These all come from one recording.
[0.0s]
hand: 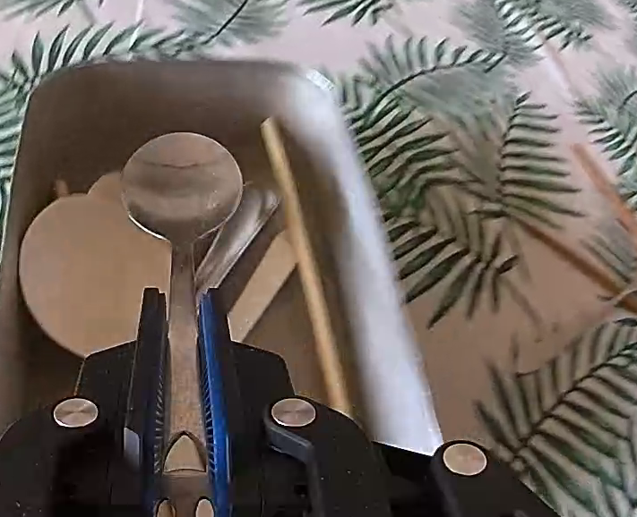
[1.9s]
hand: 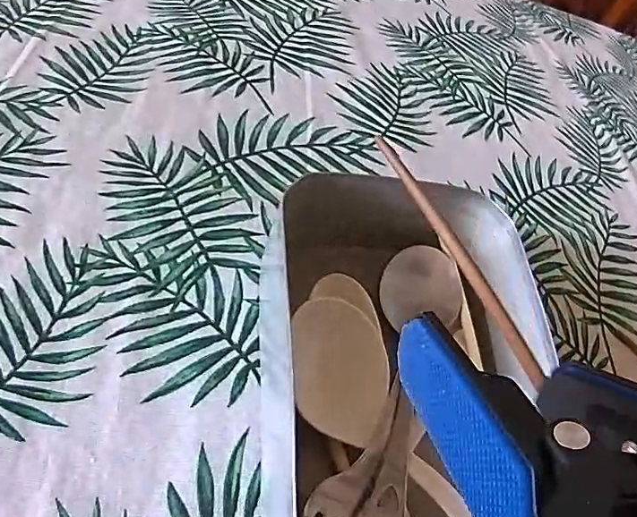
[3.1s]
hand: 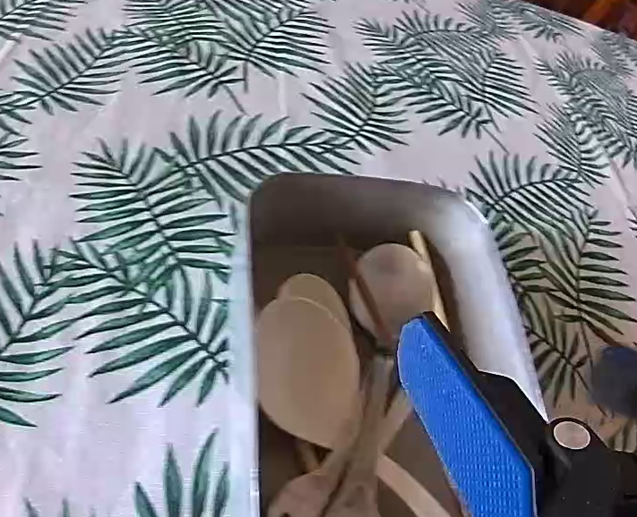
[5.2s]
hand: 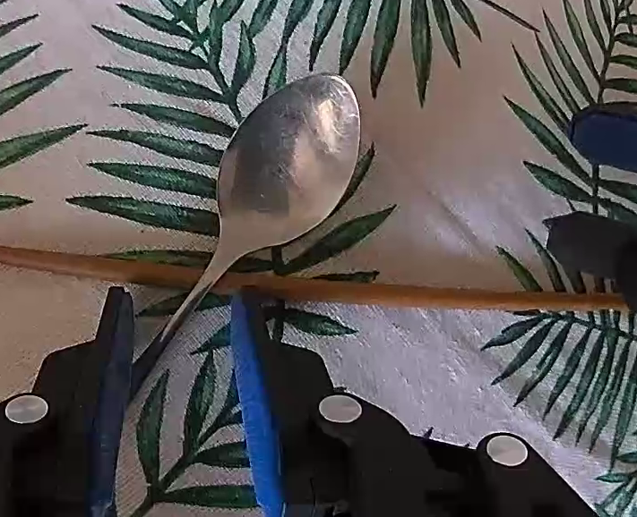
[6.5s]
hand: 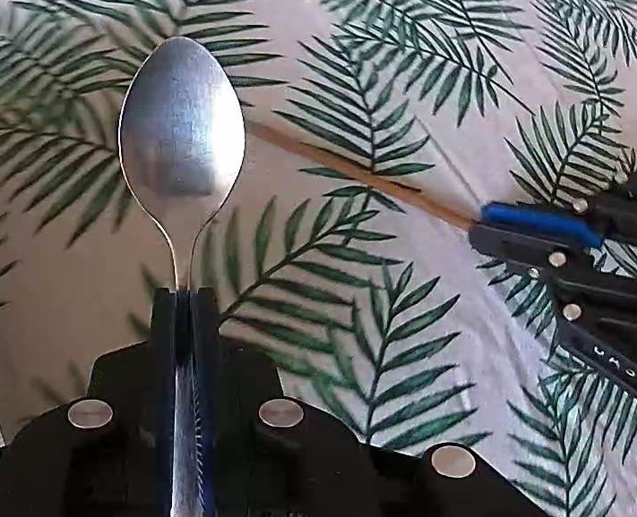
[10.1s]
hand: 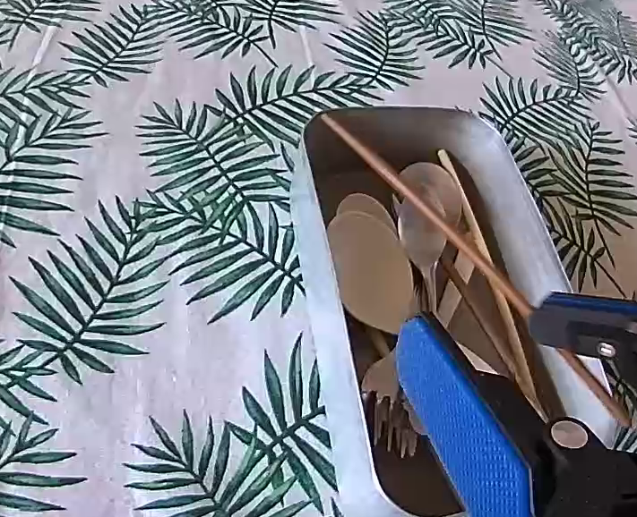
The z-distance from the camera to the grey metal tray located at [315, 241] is 25.0 centimetres.
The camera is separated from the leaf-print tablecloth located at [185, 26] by 39.4 centimetres.
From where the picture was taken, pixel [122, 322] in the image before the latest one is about 20.0 centimetres away.
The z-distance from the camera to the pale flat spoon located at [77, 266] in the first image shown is 17.1 centimetres.
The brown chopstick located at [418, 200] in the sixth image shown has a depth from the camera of 28.7 centimetres.
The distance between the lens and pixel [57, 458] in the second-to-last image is 6.8 centimetres.
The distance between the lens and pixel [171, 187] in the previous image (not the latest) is 13.3 centimetres.
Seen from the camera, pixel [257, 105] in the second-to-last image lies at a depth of 25.7 centimetres.
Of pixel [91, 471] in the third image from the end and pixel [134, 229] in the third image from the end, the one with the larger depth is pixel [134, 229] in the third image from the end.
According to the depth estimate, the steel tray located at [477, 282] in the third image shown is 26.7 centimetres from the camera.
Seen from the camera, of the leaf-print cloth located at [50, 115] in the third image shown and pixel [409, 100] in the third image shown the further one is pixel [409, 100] in the third image shown.
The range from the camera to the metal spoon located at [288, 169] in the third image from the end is 12.8 centimetres.
